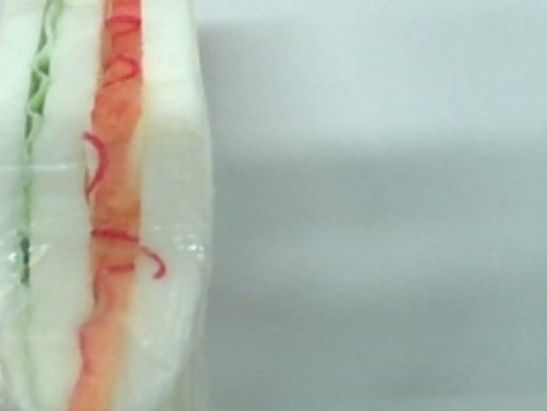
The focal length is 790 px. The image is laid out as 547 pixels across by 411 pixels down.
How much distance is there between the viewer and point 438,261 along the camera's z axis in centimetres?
32.8

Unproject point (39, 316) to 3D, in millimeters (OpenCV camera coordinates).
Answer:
(-40, 19, 130)

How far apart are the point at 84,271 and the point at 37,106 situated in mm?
37

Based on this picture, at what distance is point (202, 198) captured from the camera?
14.3 cm

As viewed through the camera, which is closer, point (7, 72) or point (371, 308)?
point (7, 72)

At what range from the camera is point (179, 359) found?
0.13 meters

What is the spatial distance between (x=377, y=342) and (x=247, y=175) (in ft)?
0.29

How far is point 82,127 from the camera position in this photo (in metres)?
0.15

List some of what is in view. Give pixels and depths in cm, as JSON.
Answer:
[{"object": "single sandwich", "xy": [90, 220], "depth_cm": 13.8}]

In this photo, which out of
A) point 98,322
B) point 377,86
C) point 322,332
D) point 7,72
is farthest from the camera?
point 322,332

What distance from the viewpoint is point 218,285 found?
31.6 centimetres

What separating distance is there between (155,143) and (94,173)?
13mm

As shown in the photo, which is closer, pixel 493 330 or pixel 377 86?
pixel 377 86

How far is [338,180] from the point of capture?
314mm

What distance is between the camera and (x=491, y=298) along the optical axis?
33.6 cm

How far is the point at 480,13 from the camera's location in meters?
0.31

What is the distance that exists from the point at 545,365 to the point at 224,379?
0.13 m

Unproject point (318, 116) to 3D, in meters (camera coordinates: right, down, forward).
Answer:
(0.016, -0.034, 0.307)
